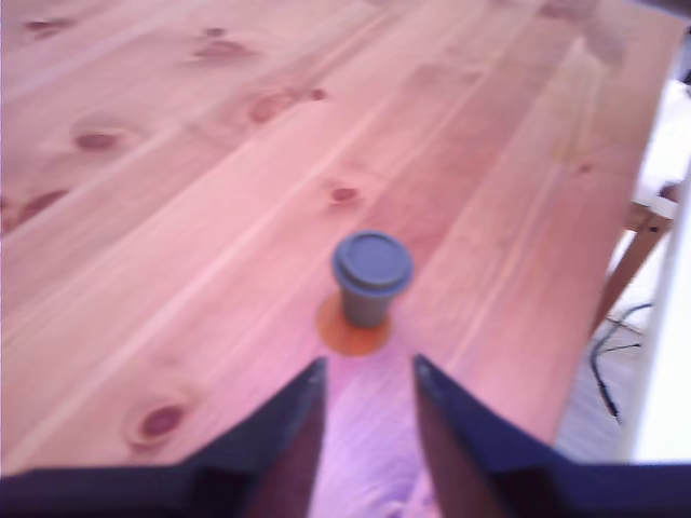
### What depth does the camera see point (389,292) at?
Approximately 8.0 inches.

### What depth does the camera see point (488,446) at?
Approximately 3.2 inches.

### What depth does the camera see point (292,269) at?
Approximately 10.0 inches.

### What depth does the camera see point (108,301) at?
Approximately 9.1 inches.

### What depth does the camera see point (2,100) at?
Approximately 12.2 inches.

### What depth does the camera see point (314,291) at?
Approximately 9.7 inches.

